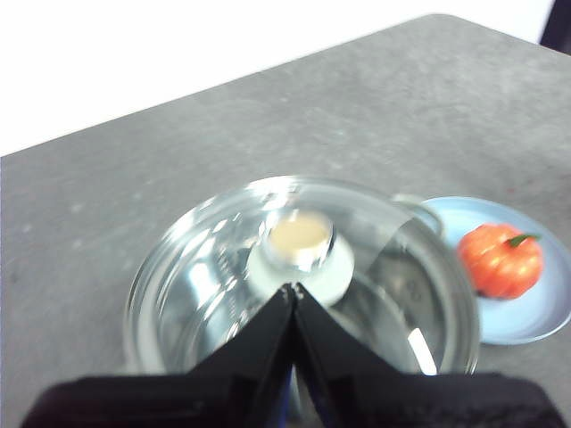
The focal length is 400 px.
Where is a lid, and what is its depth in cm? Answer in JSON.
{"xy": [206, 285], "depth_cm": 34.7}
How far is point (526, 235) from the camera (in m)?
0.411
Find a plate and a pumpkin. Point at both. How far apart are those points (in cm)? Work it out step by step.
Plate: pixel (535, 316), depth ~ 41.4 cm
Pumpkin: pixel (500, 261), depth ~ 40.1 cm
Offset across the image ~ 7.2 cm
Depth offset = 41.4 - 40.1 = 1.3 cm
Total distance = sqrt(offset across the image**2 + depth offset**2) = sqrt(7.2**2 + 1.3**2) = 7.3 cm
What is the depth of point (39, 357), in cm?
41.1
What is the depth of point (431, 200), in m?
0.519
